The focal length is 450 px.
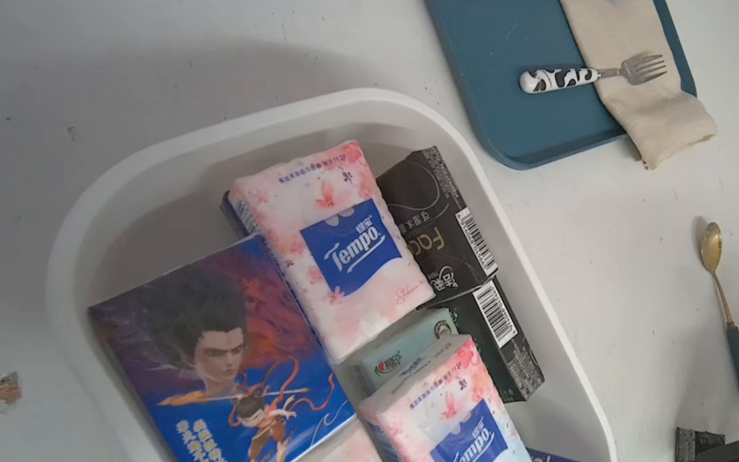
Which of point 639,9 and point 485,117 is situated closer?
point 485,117

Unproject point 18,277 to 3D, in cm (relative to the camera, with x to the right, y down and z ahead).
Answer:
(-12.4, 1.6, 21.0)

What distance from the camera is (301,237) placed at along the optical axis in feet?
0.616

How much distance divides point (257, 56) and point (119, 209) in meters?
0.115

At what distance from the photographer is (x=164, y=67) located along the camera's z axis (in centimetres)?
24.0

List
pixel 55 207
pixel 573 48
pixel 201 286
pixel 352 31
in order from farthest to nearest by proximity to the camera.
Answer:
pixel 573 48, pixel 352 31, pixel 55 207, pixel 201 286

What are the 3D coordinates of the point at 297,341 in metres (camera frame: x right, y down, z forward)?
(-0.024, 0.039, 0.181)

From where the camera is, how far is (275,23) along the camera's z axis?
0.263m

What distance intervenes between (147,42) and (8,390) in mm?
142

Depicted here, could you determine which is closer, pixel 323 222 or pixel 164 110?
pixel 323 222

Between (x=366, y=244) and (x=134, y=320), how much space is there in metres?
0.079

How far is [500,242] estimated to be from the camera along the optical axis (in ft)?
0.736

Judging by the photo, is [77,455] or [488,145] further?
[488,145]

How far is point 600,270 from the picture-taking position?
32.3cm

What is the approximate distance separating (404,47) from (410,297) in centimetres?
16.9

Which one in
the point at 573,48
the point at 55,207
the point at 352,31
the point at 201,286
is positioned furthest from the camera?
the point at 573,48

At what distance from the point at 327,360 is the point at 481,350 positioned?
8.8cm

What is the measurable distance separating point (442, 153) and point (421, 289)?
0.068 metres

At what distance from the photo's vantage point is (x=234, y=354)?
0.174 m

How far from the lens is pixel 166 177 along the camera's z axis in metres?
0.186

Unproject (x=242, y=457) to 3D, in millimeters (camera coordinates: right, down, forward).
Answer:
(-39, 72, 170)

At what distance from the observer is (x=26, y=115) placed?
0.719ft

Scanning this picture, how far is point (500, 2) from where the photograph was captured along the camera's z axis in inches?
12.79
